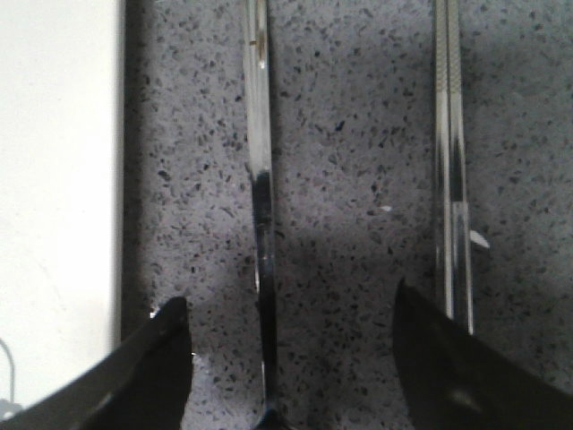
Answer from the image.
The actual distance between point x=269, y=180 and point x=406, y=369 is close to 7.1 cm.
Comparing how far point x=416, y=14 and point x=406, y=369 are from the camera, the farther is point x=416, y=14.
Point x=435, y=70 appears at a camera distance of 14.6 cm.
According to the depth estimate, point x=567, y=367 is 14.0 cm from the camera.
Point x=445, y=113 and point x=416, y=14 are 3.5 cm apart.
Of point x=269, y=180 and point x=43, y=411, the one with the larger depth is point x=269, y=180.
